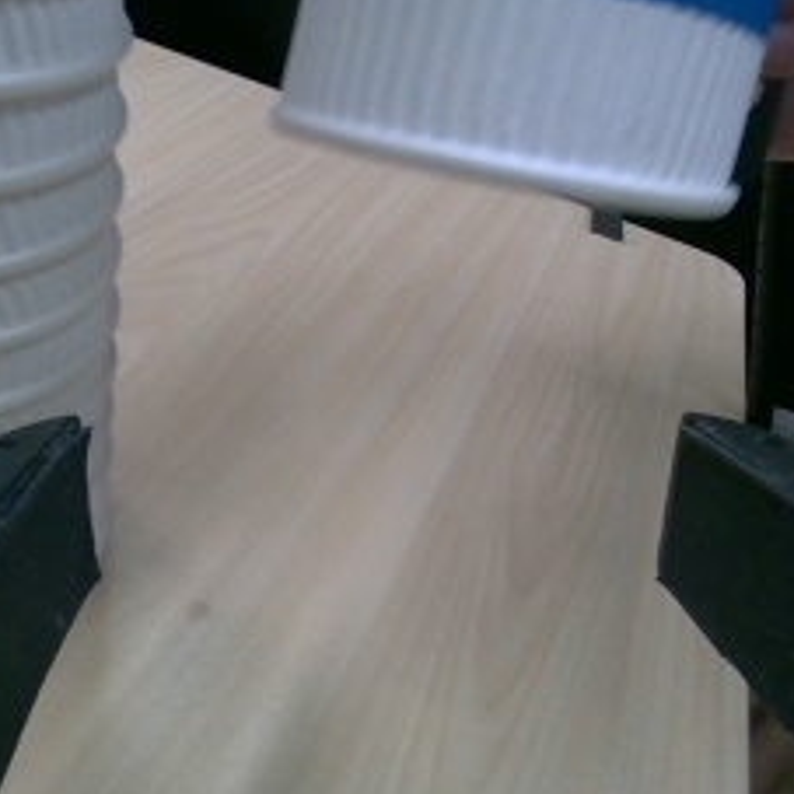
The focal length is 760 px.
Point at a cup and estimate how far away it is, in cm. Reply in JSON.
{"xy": [568, 92], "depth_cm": 9.3}
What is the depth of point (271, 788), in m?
0.18
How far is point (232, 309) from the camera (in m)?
0.32
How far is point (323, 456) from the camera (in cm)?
26.6
